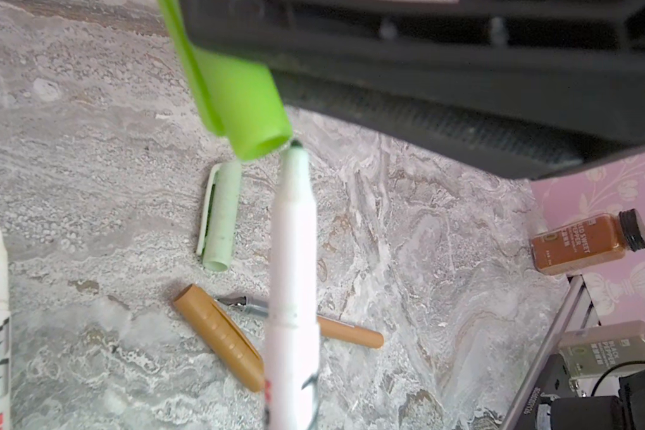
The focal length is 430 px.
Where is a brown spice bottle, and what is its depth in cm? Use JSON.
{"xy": [591, 241], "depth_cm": 47.8}
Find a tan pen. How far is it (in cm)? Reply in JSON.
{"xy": [333, 328], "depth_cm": 25.2}
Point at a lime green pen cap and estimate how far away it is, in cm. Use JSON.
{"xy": [232, 85], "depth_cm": 7.2}
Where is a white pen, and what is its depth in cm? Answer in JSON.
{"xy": [292, 328], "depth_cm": 7.5}
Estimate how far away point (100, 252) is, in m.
0.182
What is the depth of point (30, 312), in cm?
16.0
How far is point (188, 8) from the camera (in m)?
0.066
